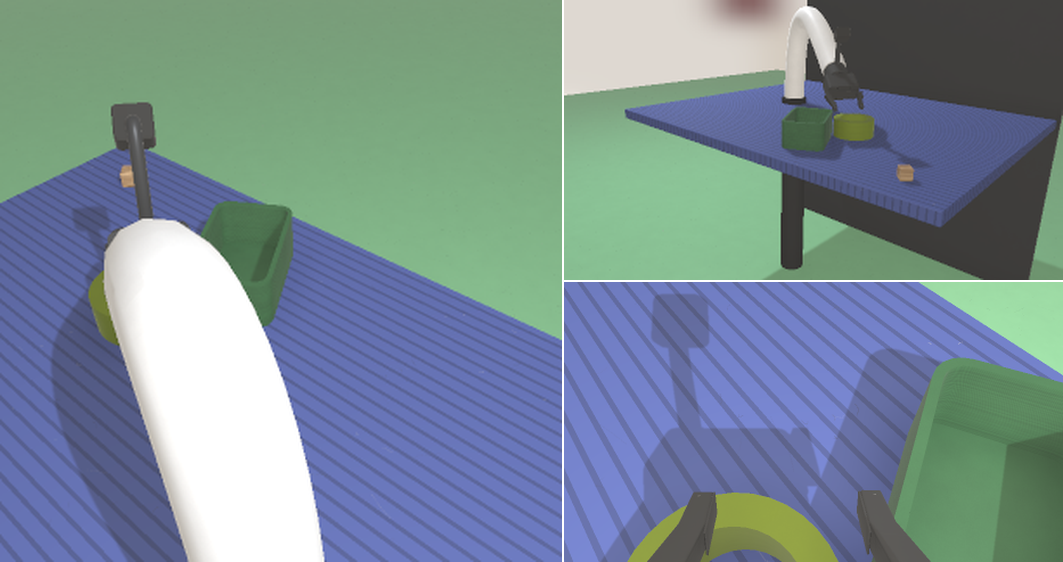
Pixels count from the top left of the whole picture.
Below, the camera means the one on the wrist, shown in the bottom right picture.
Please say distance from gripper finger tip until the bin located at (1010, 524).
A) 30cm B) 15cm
B)

